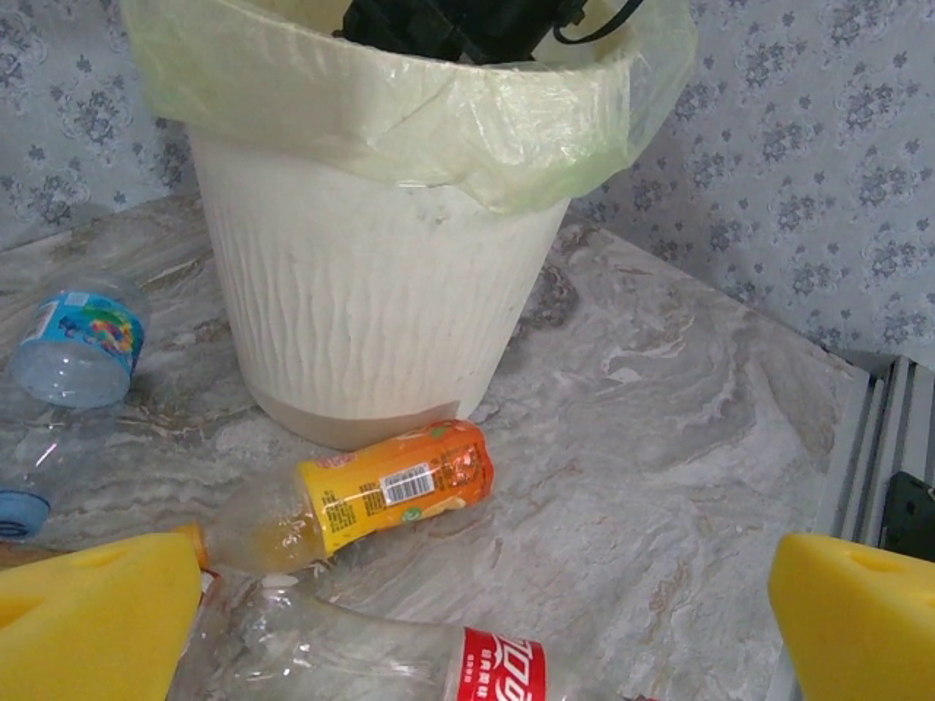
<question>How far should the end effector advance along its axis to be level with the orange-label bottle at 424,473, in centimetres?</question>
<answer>Roughly 23.3 centimetres</answer>
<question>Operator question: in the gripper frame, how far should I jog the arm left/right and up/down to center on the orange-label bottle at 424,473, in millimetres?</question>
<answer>Left by 37 millimetres / down by 161 millimetres</answer>
